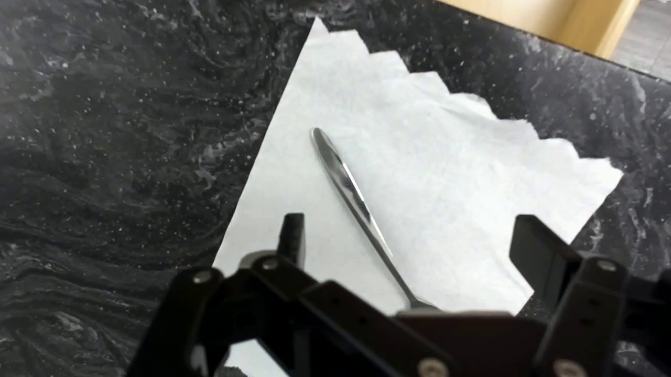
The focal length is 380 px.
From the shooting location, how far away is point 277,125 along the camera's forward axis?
0.24m

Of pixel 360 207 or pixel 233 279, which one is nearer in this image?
pixel 233 279

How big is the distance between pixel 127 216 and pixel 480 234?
235mm

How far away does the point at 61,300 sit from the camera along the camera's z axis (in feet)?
0.95

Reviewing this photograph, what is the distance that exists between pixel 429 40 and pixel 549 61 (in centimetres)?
6.6

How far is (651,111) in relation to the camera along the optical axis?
0.698ft

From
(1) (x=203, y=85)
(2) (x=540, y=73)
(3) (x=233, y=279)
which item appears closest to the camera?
(3) (x=233, y=279)

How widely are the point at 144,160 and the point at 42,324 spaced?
0.17m

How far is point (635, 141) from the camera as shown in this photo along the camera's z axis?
0.22m

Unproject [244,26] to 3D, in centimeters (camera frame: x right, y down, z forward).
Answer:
(-5.4, -9.5, 22.3)

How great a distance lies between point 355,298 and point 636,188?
216mm

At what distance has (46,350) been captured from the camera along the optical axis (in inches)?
11.94

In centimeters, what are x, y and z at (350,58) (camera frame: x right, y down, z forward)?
(0.8, -7.5, 22.1)

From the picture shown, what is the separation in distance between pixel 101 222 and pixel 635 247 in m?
0.35

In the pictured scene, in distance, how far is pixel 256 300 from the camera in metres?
0.11

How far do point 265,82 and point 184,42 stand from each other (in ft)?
0.17

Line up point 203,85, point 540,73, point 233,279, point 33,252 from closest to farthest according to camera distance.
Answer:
point 233,279 < point 540,73 < point 203,85 < point 33,252

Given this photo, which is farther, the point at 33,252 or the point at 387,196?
the point at 33,252

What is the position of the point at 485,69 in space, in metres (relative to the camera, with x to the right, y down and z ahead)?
(0.083, -0.068, 0.216)

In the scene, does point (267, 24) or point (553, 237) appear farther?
point (267, 24)

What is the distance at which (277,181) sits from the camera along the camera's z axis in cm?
24.6

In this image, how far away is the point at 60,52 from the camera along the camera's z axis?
0.24m

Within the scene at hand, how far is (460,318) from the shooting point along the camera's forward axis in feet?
0.31
